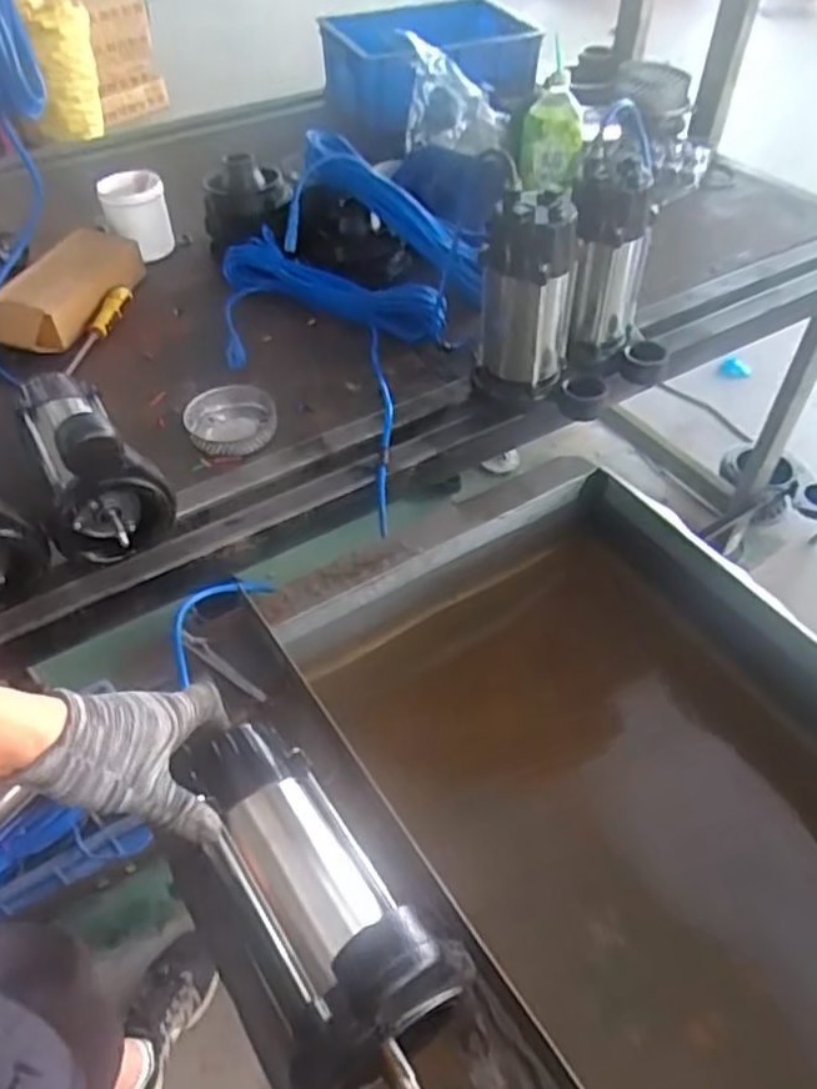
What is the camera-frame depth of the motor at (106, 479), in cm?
80.9
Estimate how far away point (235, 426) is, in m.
0.922
